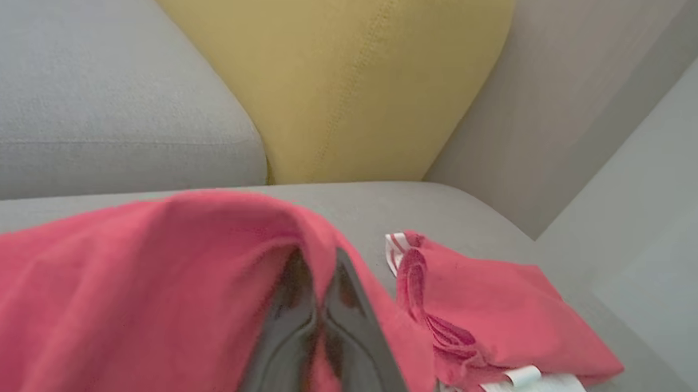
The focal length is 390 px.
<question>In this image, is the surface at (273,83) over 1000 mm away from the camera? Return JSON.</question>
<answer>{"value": false}</answer>
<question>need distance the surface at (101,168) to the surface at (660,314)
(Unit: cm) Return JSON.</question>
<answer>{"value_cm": 93}</answer>
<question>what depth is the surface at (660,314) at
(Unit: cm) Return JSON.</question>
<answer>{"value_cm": 72}</answer>
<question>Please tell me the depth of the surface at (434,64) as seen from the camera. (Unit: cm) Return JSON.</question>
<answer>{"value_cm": 57}</answer>
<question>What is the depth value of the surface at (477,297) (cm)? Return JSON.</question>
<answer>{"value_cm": 32}</answer>
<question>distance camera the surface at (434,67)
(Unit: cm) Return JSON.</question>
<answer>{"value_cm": 58}</answer>
